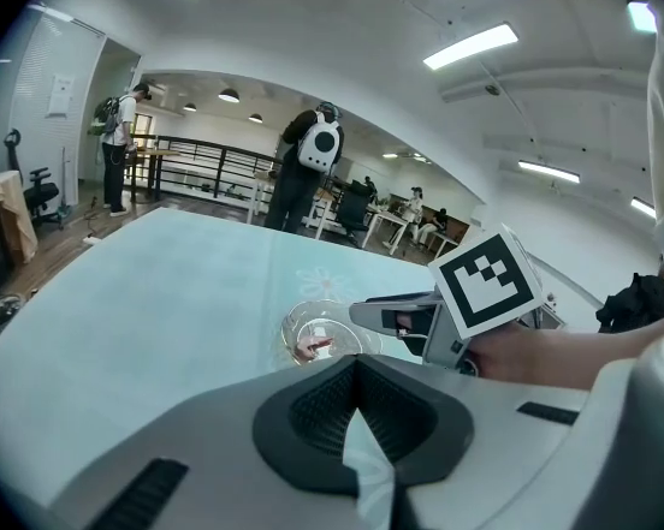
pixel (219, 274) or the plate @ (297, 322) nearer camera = The plate @ (297, 322).
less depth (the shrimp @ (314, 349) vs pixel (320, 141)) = The shrimp @ (314, 349).
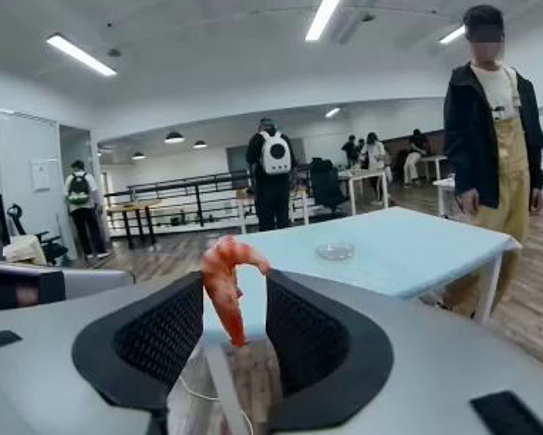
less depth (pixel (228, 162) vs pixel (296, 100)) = Pixel (296, 100).
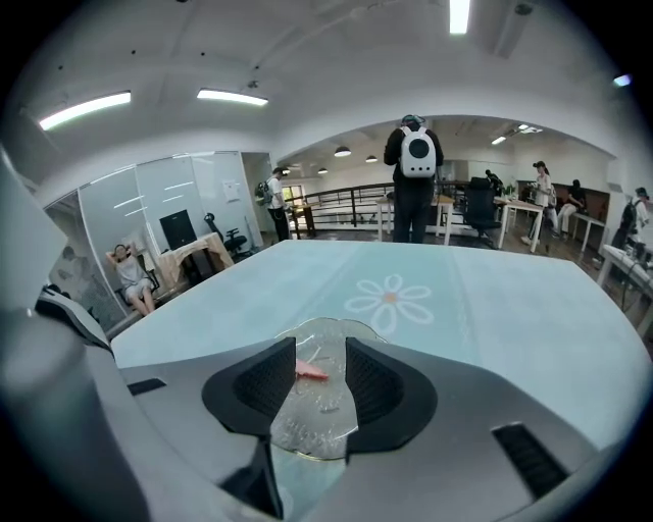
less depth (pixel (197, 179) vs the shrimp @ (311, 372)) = The shrimp @ (311, 372).
